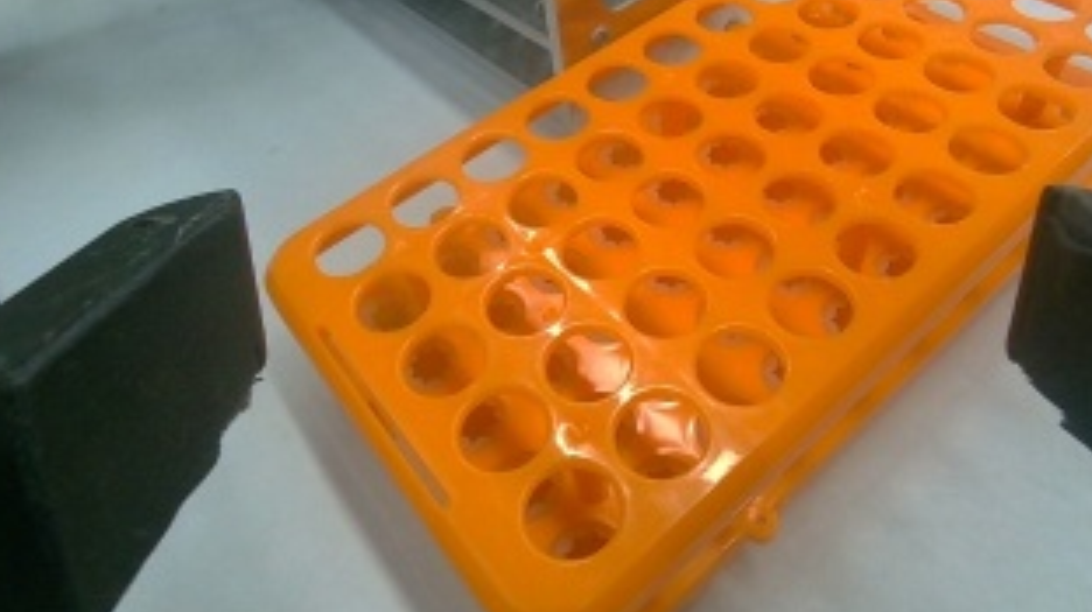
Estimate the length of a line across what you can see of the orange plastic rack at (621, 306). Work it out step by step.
Physical size ≈ 12.7 cm
Edges: (638, 30), (890, 392)
Apparent size = √((890 − 638)² + (392 − 30)²) = 441 px
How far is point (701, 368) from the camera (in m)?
0.16
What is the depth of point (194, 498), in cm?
20.3
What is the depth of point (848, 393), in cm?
15.6
